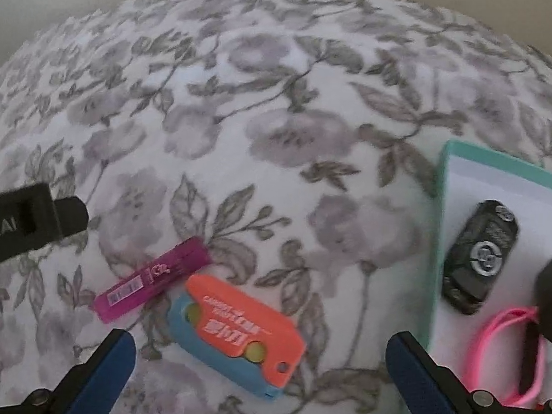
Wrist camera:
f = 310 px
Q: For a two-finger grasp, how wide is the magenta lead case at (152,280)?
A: 19mm.
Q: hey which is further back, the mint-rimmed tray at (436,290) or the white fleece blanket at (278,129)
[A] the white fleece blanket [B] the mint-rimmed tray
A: A
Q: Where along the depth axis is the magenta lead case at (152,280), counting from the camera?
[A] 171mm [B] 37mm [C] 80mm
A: A
